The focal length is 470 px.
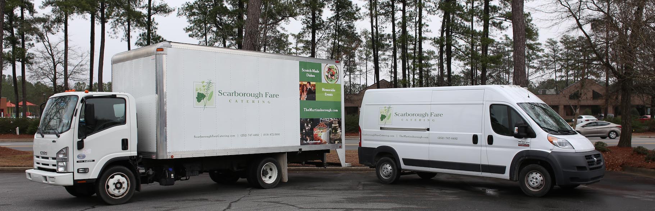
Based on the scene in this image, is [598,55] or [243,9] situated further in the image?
[243,9]

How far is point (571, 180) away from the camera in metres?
8.28

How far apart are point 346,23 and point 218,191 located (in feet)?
95.0

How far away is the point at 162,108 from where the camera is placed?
8375mm

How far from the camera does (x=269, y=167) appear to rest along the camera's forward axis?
34.4 feet

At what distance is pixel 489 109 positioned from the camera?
9.33 m

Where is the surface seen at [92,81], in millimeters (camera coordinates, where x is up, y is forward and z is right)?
(2025, 38812, -19451)

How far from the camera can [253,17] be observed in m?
14.9

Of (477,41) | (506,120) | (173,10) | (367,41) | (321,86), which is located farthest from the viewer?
(367,41)

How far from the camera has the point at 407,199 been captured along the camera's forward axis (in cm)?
862

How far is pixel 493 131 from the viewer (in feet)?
30.2

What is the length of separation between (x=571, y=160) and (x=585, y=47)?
381 inches

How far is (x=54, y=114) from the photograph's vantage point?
8.13 metres

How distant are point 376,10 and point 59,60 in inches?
1109

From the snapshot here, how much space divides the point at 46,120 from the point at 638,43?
12688 mm

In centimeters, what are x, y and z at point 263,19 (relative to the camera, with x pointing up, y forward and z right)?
(302, 1645, -223)

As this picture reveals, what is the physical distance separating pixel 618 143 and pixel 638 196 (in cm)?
879

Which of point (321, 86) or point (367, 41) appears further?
point (367, 41)

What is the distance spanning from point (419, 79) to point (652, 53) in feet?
80.2

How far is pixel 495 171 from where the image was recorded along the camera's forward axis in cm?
917

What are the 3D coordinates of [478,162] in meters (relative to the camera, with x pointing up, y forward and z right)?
(-1.14, 9.37, 3.03)

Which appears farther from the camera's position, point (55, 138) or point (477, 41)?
point (477, 41)

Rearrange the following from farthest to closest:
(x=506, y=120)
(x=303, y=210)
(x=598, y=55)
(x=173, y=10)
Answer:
(x=173, y=10) > (x=598, y=55) > (x=506, y=120) > (x=303, y=210)
